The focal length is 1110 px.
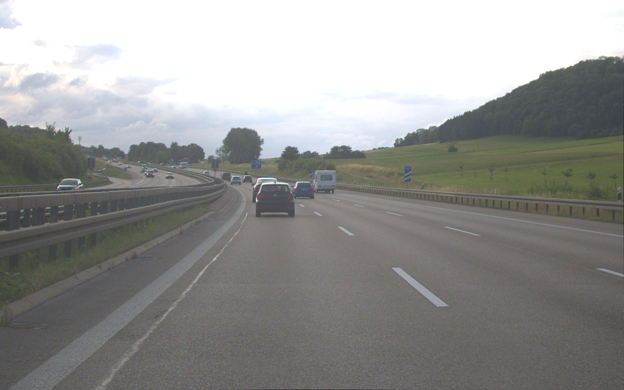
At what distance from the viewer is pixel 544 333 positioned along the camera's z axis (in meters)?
11.2

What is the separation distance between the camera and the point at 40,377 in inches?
335

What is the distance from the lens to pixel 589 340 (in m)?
10.8

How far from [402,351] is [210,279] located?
7393 mm

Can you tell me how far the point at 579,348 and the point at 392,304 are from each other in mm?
3814

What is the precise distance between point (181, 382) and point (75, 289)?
6864mm

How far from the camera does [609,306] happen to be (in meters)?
13.6

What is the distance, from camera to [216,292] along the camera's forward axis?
14931 mm

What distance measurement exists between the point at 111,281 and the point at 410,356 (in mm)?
7794

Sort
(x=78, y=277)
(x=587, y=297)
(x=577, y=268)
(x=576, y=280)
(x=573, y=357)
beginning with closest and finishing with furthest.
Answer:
1. (x=573, y=357)
2. (x=587, y=297)
3. (x=78, y=277)
4. (x=576, y=280)
5. (x=577, y=268)

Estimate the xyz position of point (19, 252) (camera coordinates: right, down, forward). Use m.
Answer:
(-3.64, 0.76, 13.94)

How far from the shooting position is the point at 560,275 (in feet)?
58.7

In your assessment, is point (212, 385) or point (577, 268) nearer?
point (212, 385)

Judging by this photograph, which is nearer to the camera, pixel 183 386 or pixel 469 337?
pixel 183 386

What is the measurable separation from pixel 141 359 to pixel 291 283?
7.05m

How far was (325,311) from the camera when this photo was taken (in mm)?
12894

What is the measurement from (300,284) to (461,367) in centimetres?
730

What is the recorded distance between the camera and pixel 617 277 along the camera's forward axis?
17708 millimetres

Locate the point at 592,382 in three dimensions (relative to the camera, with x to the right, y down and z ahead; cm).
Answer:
(213, 143, 838)

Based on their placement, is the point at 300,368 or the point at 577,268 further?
the point at 577,268

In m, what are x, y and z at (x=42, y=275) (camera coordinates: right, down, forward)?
(-3.49, 1.09, 14.49)

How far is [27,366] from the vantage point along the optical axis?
29.5ft

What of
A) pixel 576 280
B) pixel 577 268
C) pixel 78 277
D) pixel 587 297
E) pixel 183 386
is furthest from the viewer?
pixel 577 268
